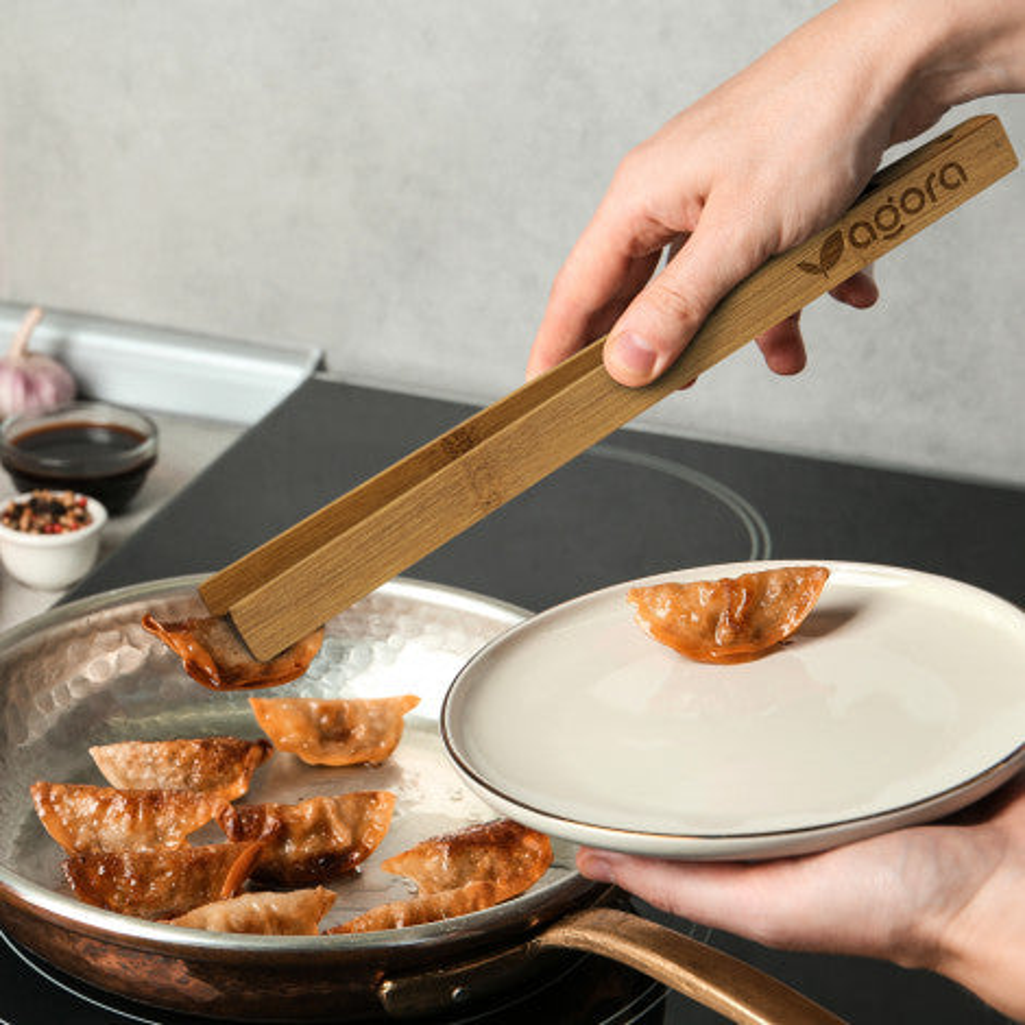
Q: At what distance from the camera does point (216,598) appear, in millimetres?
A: 733 mm.
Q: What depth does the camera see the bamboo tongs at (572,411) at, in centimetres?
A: About 72.5 cm.
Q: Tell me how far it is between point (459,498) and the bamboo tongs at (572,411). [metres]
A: Best guess: 0.047 m.
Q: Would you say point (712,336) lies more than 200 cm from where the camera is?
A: No.
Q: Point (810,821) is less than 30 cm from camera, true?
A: No.
